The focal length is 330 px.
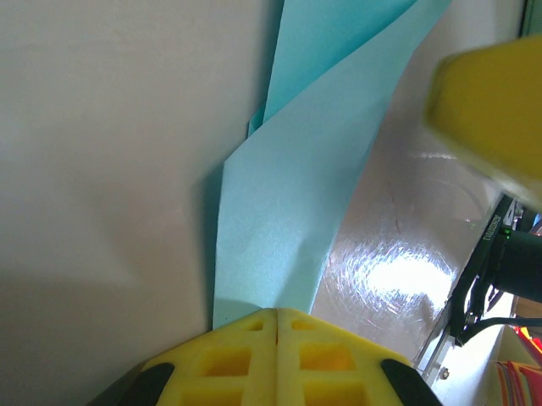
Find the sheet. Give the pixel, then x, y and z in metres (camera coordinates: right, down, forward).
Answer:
[288,194], at (0.005, -0.002, 0.090)

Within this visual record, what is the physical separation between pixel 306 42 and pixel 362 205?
6.3 cm

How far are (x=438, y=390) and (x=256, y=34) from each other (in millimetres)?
326

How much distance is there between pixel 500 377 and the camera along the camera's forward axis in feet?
1.89

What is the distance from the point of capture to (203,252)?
0.241 feet

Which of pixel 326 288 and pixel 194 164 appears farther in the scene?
pixel 326 288

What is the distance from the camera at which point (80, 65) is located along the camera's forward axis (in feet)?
0.16

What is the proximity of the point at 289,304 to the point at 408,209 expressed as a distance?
0.09 m

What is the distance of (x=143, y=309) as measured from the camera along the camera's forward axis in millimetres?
65

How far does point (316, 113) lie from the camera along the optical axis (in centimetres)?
9.1

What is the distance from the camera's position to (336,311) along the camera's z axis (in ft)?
0.41

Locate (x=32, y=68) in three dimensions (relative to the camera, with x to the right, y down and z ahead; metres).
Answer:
(-0.033, -0.018, 0.045)

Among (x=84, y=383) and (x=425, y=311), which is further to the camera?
(x=425, y=311)

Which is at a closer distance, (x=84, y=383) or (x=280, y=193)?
(x=84, y=383)

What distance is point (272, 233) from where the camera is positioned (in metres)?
0.09

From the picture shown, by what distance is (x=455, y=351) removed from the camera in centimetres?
30.8

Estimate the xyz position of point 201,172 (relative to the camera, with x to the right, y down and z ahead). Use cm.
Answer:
(-1.5, -0.6, 6.9)

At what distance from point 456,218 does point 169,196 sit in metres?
0.22
